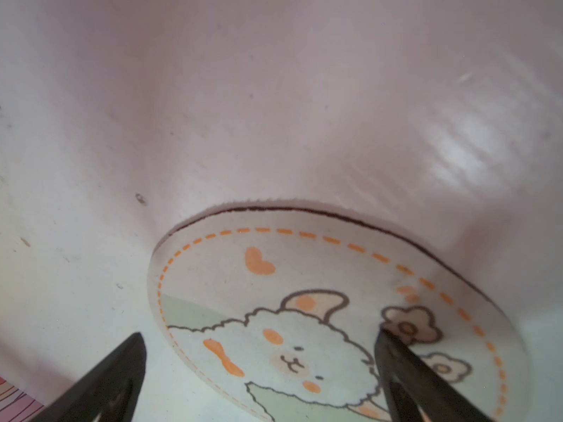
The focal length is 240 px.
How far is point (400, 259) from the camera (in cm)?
7.5
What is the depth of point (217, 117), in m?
0.07
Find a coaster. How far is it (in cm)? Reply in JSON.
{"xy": [277, 287], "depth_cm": 10.1}
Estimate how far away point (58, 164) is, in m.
0.11
